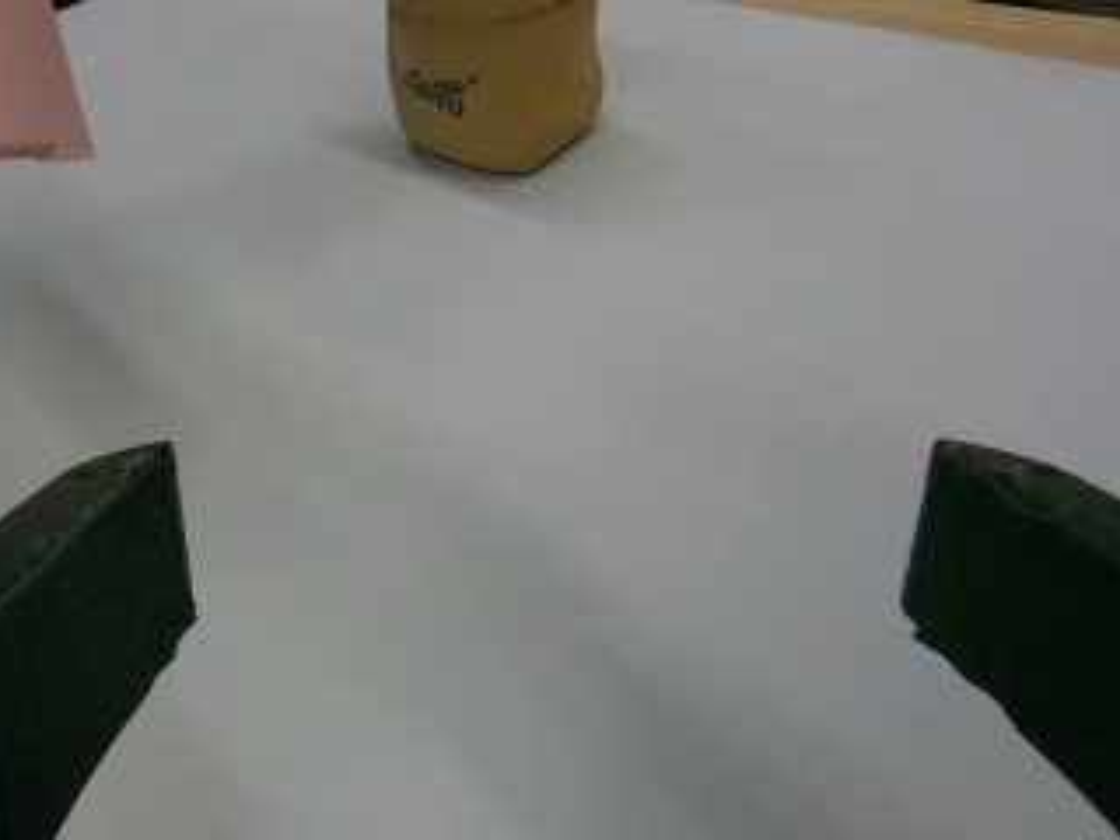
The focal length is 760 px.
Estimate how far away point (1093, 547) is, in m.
0.068
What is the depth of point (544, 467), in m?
0.193
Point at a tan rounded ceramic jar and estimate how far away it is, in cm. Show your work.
Location: (495, 82)
Endpoints: (393, 87), (600, 87)
Size in pixels = 600 − 393 = 207 px
Real size ≈ 7.8 cm
Depth = focal length × real size / size in pixels = 760 × 7.8 / 207 = 28.6 cm
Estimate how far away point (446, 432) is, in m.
0.206
